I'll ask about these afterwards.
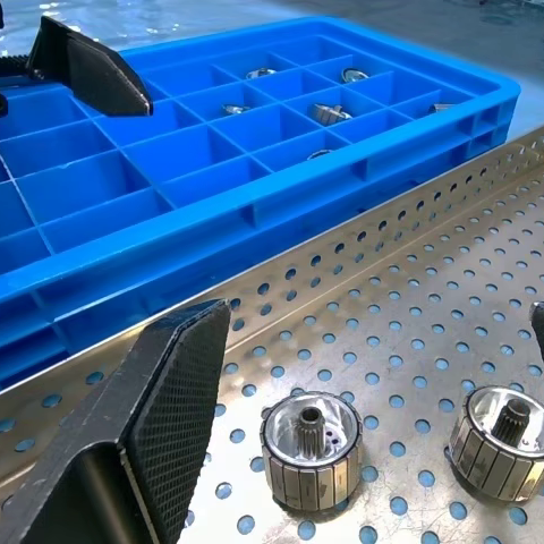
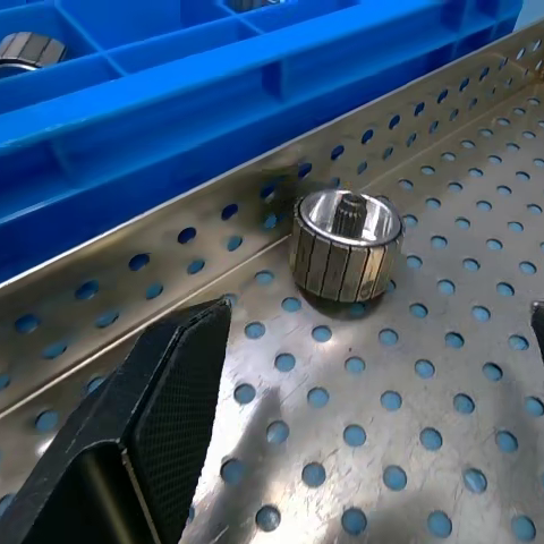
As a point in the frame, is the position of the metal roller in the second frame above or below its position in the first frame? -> Above.
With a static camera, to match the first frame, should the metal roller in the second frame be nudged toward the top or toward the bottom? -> Toward the bottom.
